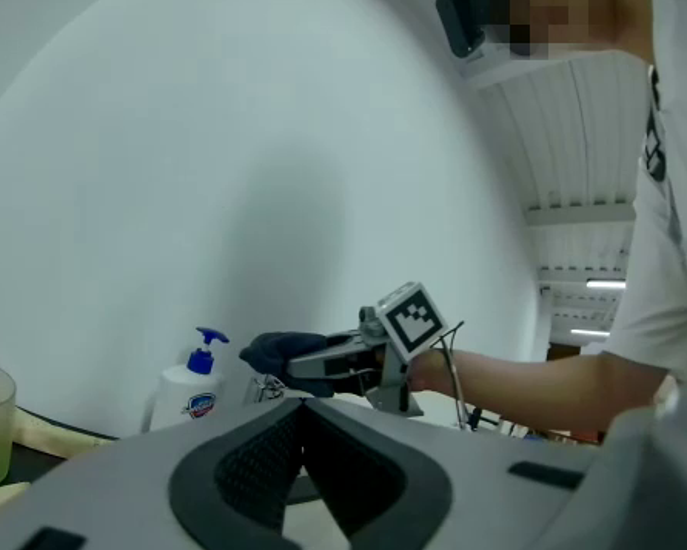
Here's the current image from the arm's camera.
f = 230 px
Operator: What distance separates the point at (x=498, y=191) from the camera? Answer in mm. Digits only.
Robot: 1215
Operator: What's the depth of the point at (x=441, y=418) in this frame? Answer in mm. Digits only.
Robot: 861
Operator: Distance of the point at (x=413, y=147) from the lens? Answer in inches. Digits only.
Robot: 25.8
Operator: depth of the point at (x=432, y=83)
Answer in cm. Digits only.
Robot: 81.3
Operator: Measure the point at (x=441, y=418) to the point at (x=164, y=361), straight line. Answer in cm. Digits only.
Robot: 101.2
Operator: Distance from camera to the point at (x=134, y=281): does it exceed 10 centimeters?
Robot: Yes
